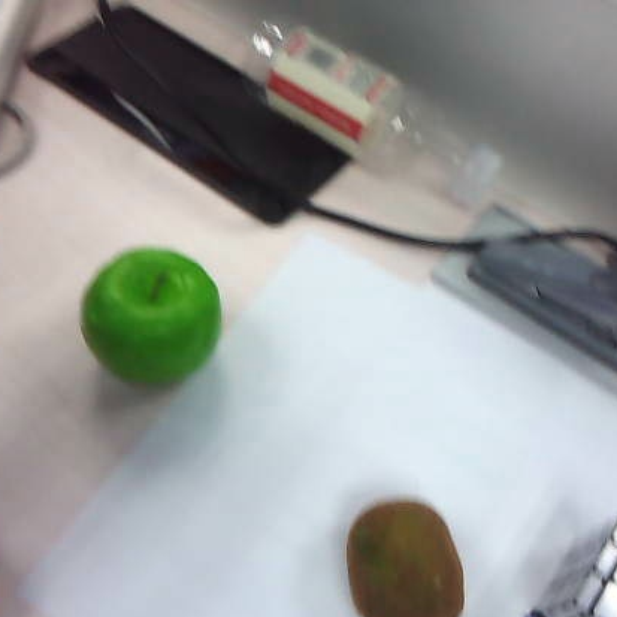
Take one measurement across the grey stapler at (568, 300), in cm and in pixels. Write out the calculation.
Real span ~ 5.2 cm
Opposite edges: (551, 328), (594, 261)
Span in the image = sqrt((594 - 551)**2 + (328 - 261)**2) = 80 px
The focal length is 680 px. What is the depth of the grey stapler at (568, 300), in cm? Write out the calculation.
Depth = focal length * real span / span in the image = 680 * 5.2 / 80 = 44.2 cm
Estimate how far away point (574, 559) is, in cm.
37.7
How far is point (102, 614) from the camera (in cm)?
35.9
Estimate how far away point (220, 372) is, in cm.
43.4
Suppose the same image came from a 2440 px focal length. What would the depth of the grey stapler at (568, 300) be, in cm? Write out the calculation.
Depth = focal length * real span / span in the image = 2440 * 5.2 / 80 = 158.6 cm
